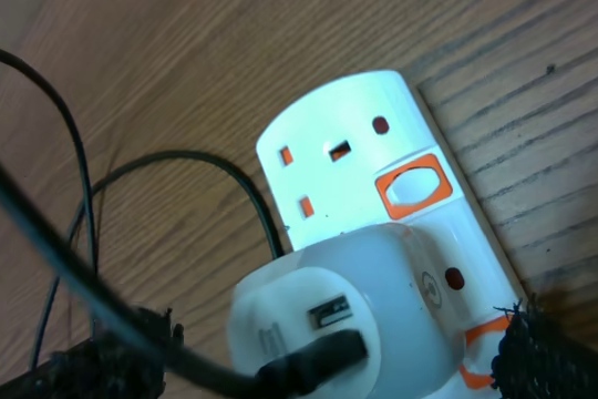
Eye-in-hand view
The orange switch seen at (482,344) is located 43 mm from the end effector's fingertips.
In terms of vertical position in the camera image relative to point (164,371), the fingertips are further up.
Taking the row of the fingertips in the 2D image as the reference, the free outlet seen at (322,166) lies above it.
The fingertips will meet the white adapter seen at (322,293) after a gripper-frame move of 4 mm to the left, 12 mm up and 1 mm forward.
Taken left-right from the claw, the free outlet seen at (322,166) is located 7 mm to the left.
